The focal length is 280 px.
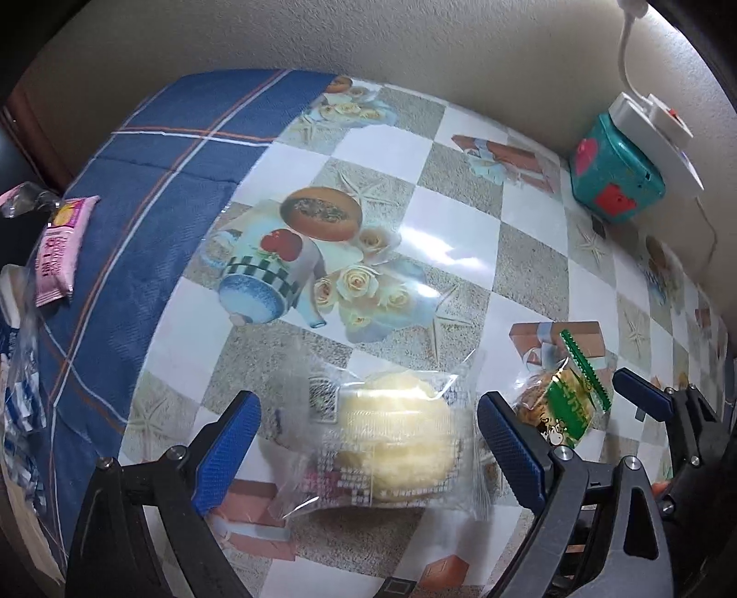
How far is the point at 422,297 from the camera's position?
6.15 inches

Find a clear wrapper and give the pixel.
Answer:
(392, 442)

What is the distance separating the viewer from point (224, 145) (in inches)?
7.16

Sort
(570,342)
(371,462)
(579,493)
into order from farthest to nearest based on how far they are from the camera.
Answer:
1. (570,342)
2. (371,462)
3. (579,493)

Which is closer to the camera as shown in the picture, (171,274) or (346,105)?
(171,274)

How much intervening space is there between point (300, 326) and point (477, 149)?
0.208 metres

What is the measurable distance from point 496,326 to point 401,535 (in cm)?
13.1

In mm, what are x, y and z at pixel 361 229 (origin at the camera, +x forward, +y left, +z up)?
(165, 3, 52)

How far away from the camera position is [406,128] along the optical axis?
20.1 cm

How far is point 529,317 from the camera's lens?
0.159 m

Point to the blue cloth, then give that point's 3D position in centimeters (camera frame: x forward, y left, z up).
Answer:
[152,184], at (16.7, 18.0, 11.0)

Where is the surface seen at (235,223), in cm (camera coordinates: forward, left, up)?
(16.0, 8.4, 5.9)

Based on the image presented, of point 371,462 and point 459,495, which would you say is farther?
point 459,495

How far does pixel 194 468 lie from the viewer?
6.0 cm

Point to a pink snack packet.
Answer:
(58, 251)

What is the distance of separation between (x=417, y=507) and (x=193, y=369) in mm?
141

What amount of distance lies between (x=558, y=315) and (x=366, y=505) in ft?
0.543

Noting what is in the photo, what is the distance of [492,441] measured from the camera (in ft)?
0.310

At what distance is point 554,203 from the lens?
7.70 inches

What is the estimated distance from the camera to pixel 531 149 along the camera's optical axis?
0.213m
